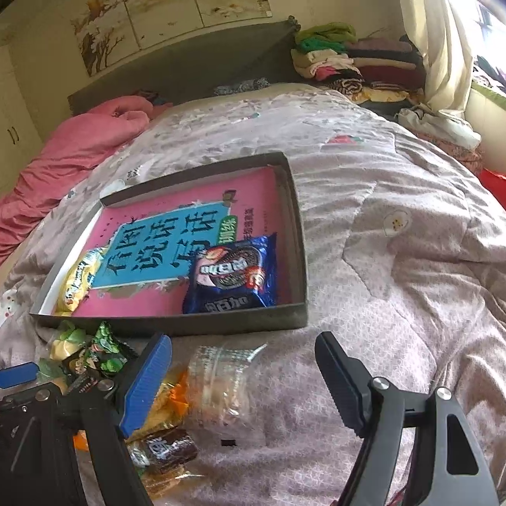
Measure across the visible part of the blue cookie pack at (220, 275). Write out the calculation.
True span: about 6.3 cm
Edge pixels: (189, 279), (276, 269)
Apparent span = sqrt((276 - 189)^2 + (279 - 269)^2) = 88 px
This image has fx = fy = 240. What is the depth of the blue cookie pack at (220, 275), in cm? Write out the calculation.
Distance from the camera = focal length * true span / apparent span = 240 * 6.3 / 88 = 17.2 cm
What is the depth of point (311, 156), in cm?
30.5
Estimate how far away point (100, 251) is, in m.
0.263
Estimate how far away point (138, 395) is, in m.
0.073
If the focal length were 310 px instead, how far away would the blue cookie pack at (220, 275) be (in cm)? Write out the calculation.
Distance from the camera = focal length * true span / apparent span = 310 * 6.3 / 88 = 22.2 cm
